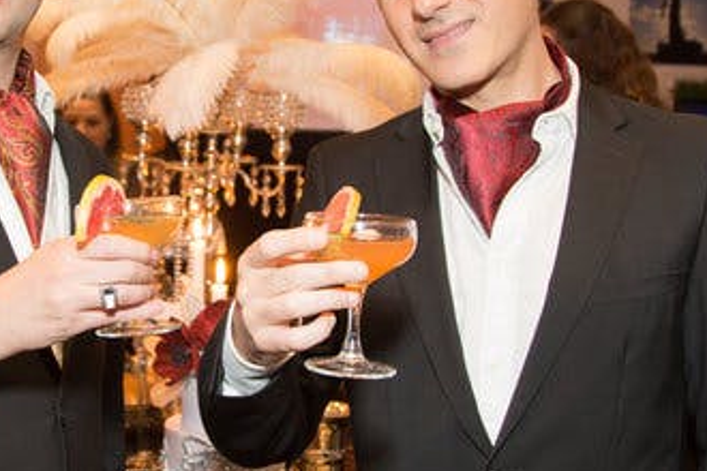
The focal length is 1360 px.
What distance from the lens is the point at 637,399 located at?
1637 mm

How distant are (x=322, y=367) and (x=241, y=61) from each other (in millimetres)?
1241

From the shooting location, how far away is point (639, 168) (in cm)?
170

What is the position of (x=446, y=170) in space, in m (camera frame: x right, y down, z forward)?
(0.12, -0.09, 1.78)

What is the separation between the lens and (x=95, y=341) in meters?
1.77

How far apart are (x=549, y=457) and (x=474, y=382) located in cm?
13

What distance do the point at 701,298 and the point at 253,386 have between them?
55cm

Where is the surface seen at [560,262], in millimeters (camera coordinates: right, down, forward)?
(243, 32, 1640)

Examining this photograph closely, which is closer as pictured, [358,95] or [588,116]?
[588,116]

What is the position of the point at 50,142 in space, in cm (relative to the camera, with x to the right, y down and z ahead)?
(-41, -13, 180)

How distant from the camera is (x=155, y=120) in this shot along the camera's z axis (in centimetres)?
270

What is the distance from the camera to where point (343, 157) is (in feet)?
6.12

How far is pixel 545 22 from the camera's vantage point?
4.42m

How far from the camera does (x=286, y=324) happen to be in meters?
1.58

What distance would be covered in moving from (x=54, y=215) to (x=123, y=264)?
0.43 meters

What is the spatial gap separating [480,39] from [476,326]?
358 millimetres

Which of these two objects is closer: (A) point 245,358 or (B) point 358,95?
(A) point 245,358

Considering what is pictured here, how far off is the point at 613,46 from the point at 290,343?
2839mm

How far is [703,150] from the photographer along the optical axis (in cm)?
171

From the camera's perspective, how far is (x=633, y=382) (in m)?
1.63

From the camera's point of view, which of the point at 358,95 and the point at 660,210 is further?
the point at 358,95
